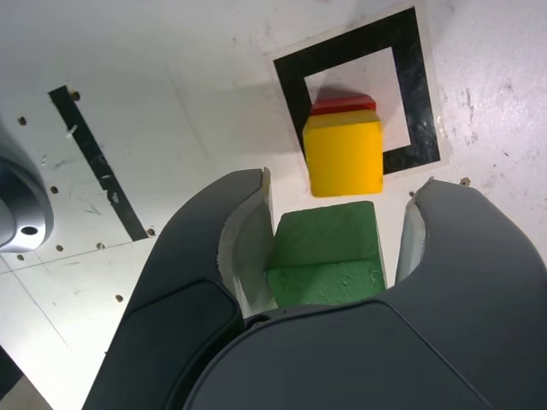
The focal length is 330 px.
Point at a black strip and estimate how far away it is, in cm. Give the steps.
Location: (60, 96)
Endpoints: (56, 89), (139, 238)
Size in the image = √((139 - 56)² + (238 - 89)²) = 171 px
True size ≈ 15.0 cm
Distance from the camera = focal length · true size / size in the image = 330 · 15.0 / 171 = 28.9 cm
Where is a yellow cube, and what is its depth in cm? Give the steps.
Location: (343, 141)
Endpoints: (305, 156), (382, 151)
Size in the image = √((382 - 305)² + (156 - 151)²) = 77 px
True size ≈ 4.1 cm
Distance from the camera = focal length · true size / size in the image = 330 · 4.1 / 77 = 17.6 cm
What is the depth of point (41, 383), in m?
0.472
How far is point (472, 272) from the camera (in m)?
0.066
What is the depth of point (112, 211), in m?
0.322
